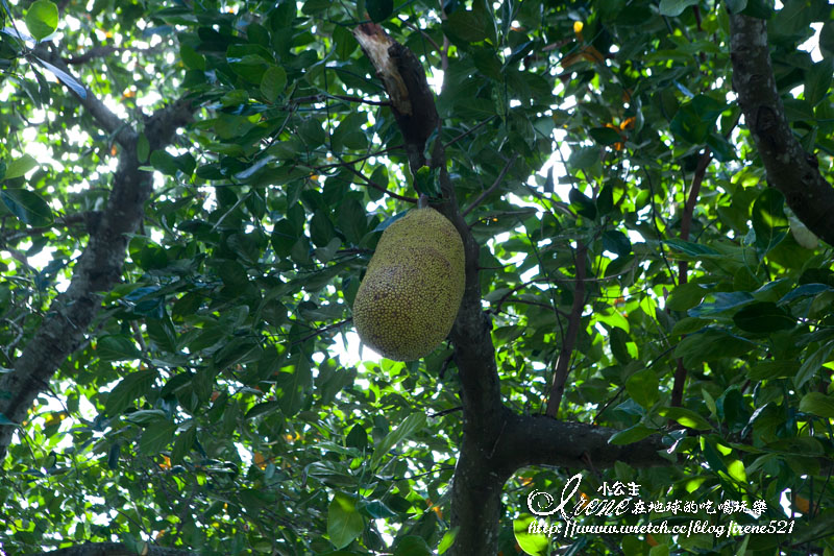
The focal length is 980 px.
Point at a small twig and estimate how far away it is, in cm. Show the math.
Position in the image: (685, 264)
Opposite edges: (675, 406), (704, 149)
Size in pixels = sqrt((704 - 675)^2 + (406 - 149)^2) = 259 px
Physical size: about 69.4 cm
Distance = focal length * physical size / size in pixels = 980 * 69.4 / 259 = 262.6 cm
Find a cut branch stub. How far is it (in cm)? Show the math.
Position in the image: (401, 89)
Opposite edges: (374, 23), (424, 164)
Size in pixels = sqrt((424 - 374)^2 + (164 - 23)^2) = 150 px
Physical size: about 36.4 cm
Distance = focal length * physical size / size in pixels = 980 * 36.4 / 150 = 237.8 cm
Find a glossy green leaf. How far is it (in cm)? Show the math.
Position in the image: (397, 436)
Opposite edges: (370, 461), (423, 413)
Size in pixels = sqrt((423 - 370)^2 + (461 - 413)^2) = 72 px
Physical size: about 14.5 cm
Distance = focal length * physical size / size in pixels = 980 * 14.5 / 72 = 197.4 cm
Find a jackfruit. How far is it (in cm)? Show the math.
Position in the image: (411, 287)
Opposite edges: (388, 358), (436, 211)
Size in pixels = sqrt((436 - 388)^2 + (358 - 211)^2) = 155 px
Physical size: about 35.0 cm
Distance = focal length * physical size / size in pixels = 980 * 35.0 / 155 = 221.3 cm
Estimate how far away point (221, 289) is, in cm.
251.5
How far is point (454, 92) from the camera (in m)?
2.439
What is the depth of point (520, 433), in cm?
263.6
